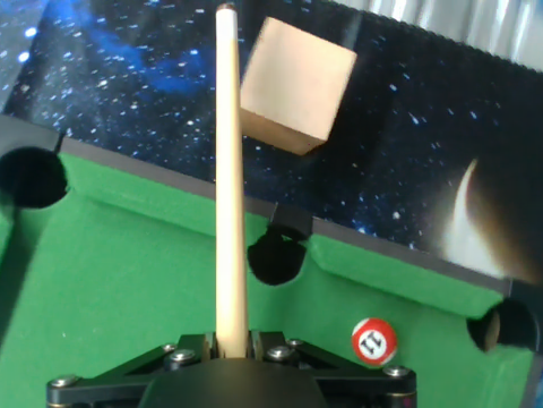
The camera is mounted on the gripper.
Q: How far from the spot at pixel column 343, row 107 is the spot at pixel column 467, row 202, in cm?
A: ~12 cm
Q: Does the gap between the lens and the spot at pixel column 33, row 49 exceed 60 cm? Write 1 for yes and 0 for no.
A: 0
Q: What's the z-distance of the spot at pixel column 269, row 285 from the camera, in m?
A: ~0.30 m
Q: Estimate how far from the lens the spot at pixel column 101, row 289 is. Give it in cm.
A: ~28 cm
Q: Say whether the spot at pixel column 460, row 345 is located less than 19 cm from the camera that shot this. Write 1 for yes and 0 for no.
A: 0
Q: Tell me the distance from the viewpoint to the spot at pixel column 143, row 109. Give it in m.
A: ~0.34 m
